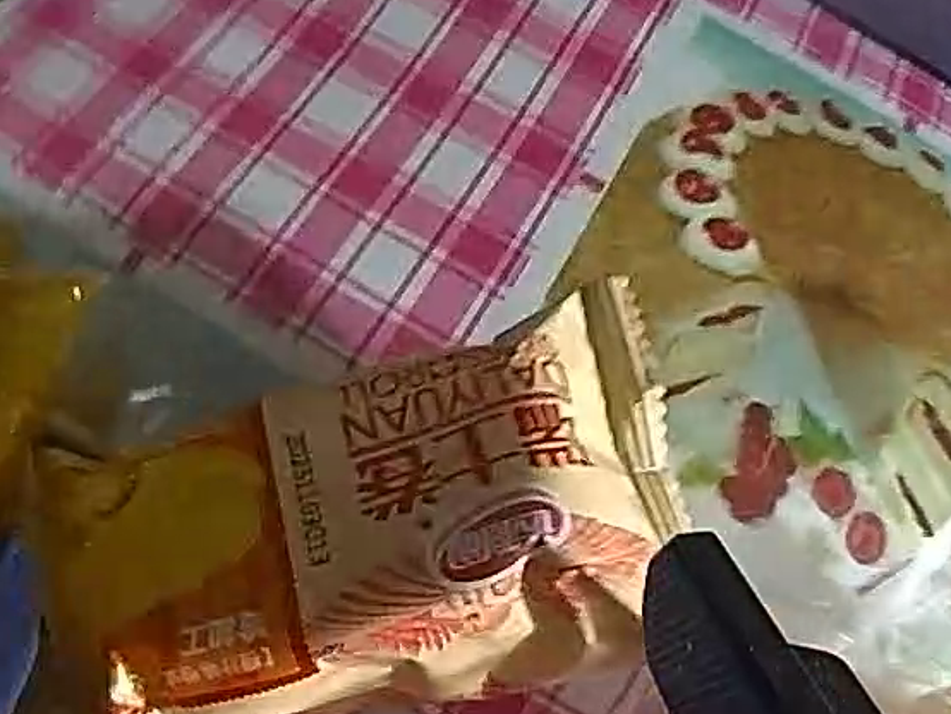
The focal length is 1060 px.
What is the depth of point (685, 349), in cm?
19.2
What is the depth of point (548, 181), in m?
0.208
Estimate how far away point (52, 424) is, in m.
0.183
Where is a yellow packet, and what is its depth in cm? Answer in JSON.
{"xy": [450, 526], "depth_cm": 13.6}
